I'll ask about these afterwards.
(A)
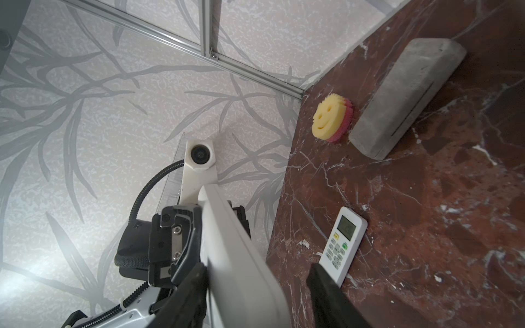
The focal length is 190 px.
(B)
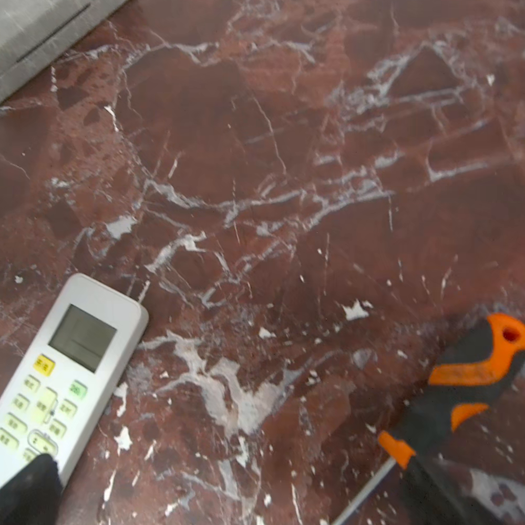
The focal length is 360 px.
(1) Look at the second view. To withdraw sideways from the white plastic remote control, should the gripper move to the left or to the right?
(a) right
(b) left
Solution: a
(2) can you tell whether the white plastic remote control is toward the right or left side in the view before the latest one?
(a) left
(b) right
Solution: b
